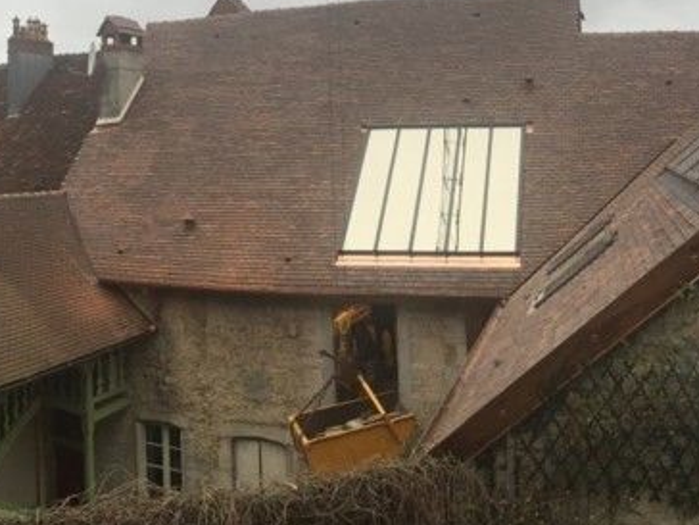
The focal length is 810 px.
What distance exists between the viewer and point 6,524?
17.3 ft

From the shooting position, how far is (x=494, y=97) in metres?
14.5

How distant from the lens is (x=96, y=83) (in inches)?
736

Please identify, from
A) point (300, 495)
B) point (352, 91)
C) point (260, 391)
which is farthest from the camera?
point (352, 91)

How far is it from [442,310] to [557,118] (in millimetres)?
4245

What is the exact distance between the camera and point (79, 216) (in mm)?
14385

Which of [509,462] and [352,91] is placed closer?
[509,462]

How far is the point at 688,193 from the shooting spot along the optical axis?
26.7ft

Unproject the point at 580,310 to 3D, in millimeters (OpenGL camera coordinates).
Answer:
(1858, -381, -6676)

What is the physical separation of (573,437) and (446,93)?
985 centimetres

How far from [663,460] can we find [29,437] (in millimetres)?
10642

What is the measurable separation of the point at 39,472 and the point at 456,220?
26.5 ft

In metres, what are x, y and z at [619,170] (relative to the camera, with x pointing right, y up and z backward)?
(4.26, 1.47, -13.06)

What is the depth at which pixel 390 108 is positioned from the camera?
14.7 m

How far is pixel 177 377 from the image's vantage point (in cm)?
1322

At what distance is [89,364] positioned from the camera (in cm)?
1222

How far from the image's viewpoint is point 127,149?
15.3 m

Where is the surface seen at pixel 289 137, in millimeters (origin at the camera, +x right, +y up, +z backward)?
(-1099, 2264, -14547)

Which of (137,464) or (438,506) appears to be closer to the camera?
(438,506)

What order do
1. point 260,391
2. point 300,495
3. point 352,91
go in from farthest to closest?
point 352,91, point 260,391, point 300,495

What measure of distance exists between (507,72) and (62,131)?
963cm

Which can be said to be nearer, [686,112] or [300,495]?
[300,495]

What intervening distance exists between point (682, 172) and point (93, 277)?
910cm
